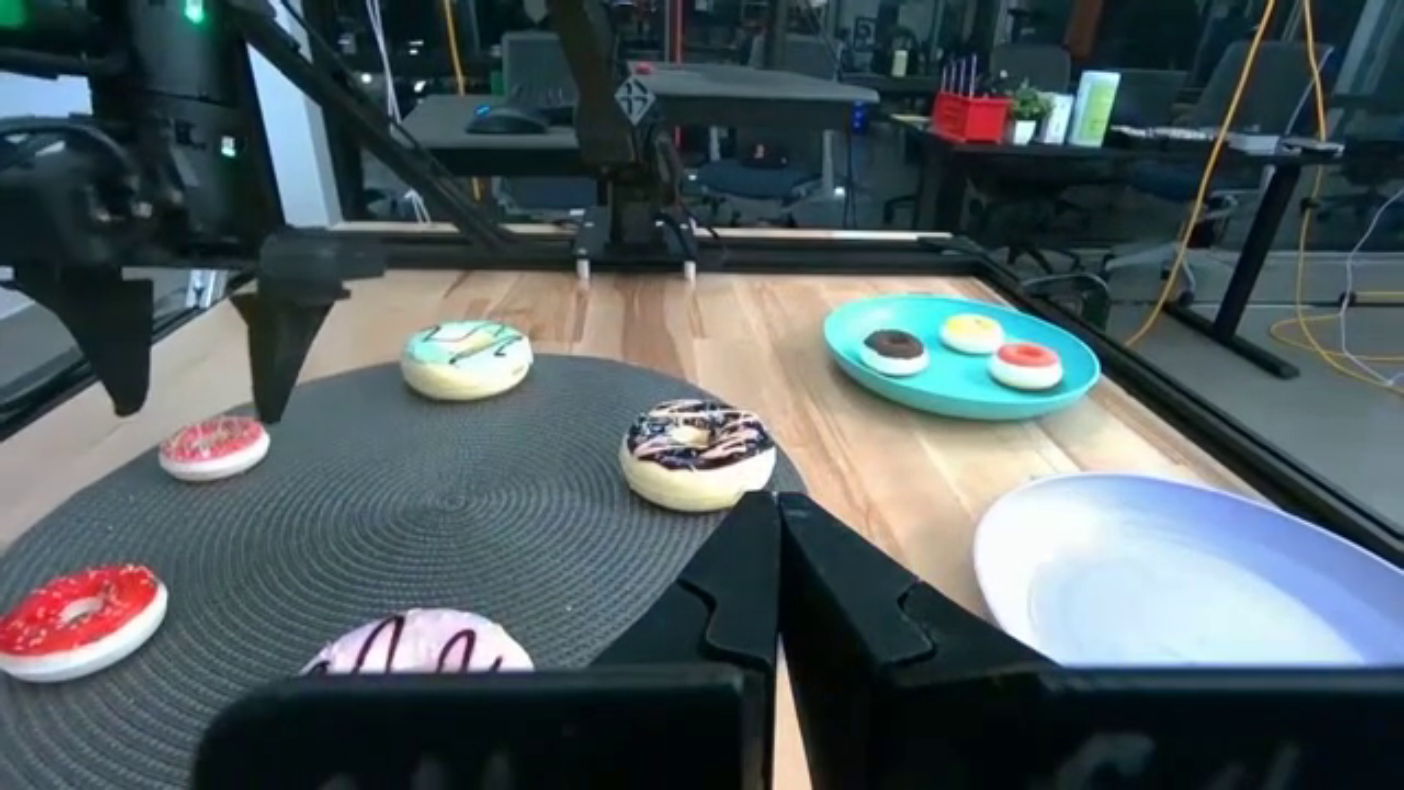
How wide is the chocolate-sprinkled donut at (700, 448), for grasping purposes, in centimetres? 8.6 centimetres
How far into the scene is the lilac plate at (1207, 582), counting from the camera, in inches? 13.5 inches
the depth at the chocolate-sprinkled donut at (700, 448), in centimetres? 38.0 centimetres
